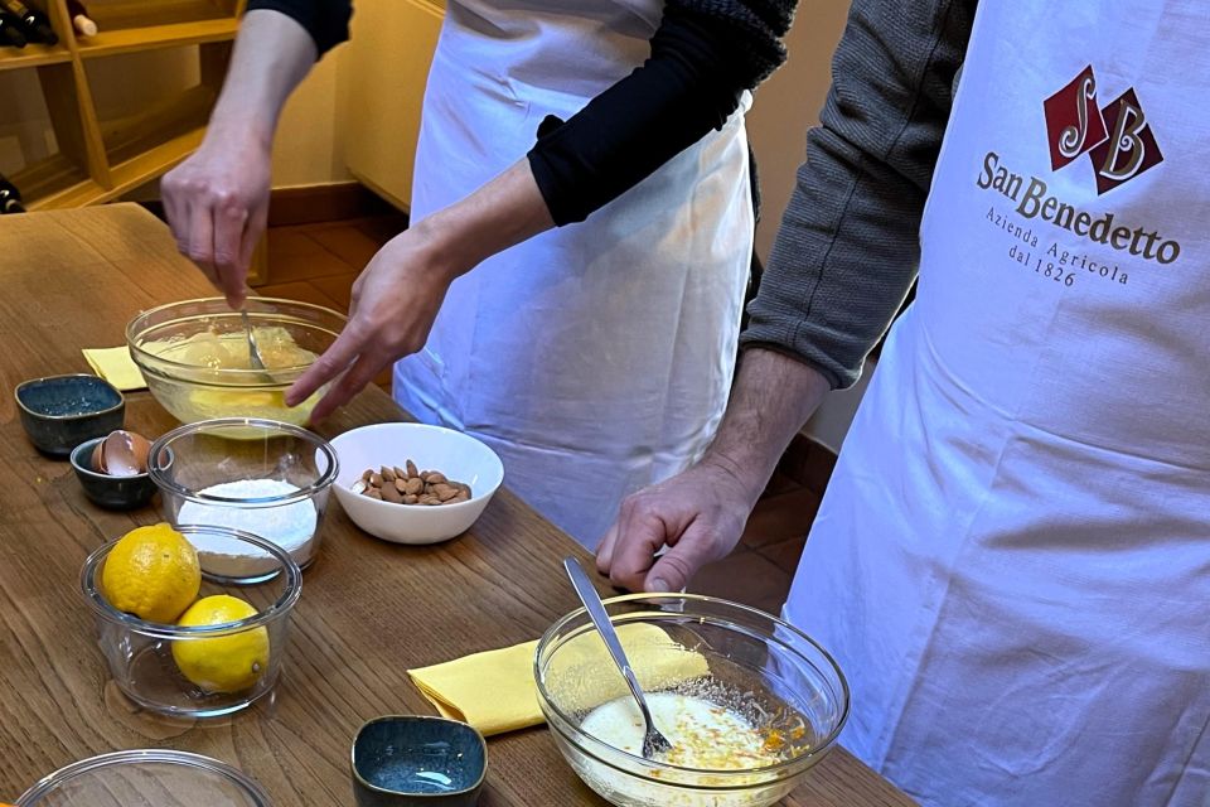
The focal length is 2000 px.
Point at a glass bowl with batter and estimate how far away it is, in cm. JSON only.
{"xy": [222, 361], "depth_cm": 168.8}
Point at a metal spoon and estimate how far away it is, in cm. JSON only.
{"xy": [614, 651], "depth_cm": 133.6}
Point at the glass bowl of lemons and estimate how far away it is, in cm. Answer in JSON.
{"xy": [192, 617], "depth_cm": 130.4}
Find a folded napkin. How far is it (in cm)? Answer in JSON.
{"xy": [574, 666], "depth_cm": 134.1}
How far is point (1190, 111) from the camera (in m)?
1.301
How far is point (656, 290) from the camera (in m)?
1.874
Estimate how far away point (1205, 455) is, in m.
1.343
